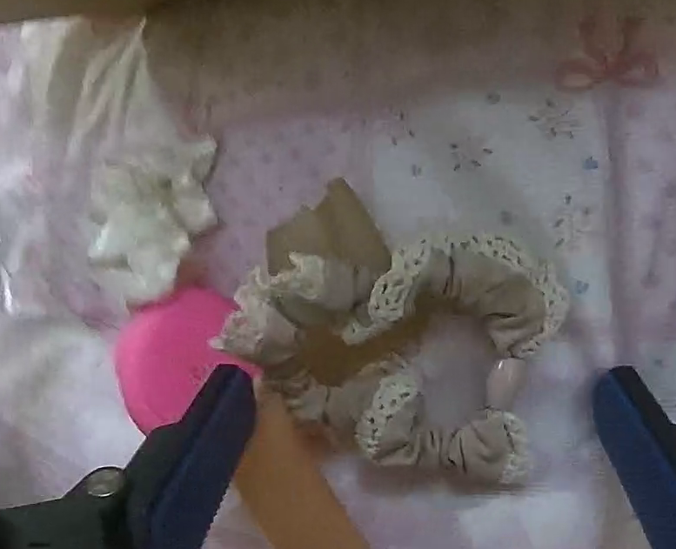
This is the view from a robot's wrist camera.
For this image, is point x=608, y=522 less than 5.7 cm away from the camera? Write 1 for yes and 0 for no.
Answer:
0
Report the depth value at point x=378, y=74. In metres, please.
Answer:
0.138
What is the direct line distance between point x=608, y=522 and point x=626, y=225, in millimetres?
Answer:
65
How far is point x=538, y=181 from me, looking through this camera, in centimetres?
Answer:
11.5
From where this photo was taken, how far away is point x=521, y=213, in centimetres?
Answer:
11.7
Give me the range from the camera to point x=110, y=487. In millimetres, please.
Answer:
76
